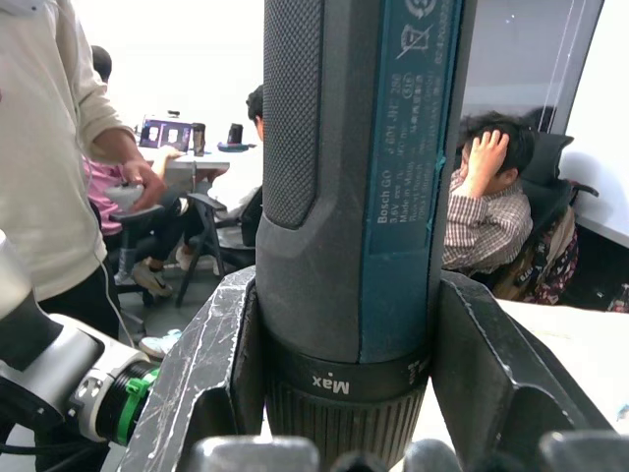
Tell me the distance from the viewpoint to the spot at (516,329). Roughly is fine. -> The range from the camera to the spot at (516,329) is 6cm.
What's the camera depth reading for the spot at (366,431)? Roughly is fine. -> The spot at (366,431) appears at a camera distance of 8cm.
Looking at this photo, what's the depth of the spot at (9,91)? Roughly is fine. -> The photo places the spot at (9,91) at a depth of 50cm.
